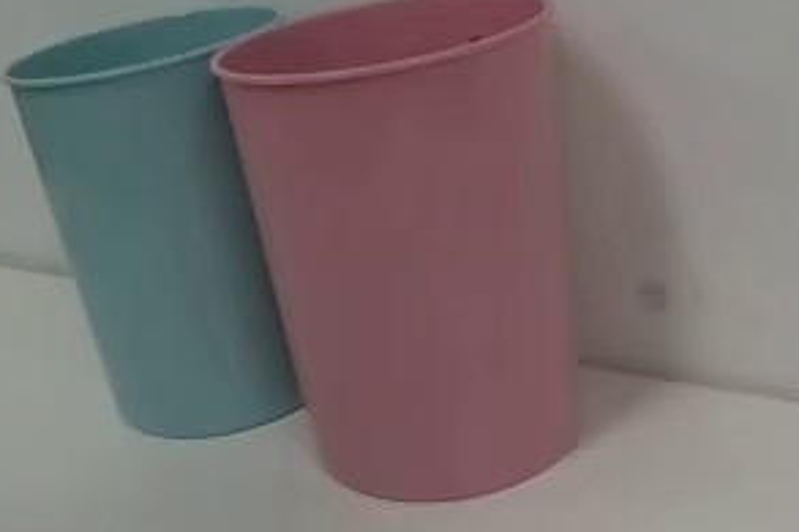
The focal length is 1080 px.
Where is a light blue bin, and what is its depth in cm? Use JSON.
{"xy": [164, 227], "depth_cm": 57.3}
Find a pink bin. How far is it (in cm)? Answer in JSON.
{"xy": [421, 241], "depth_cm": 47.2}
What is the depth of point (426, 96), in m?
0.443
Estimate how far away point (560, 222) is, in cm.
52.4
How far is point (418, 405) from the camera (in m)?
0.514
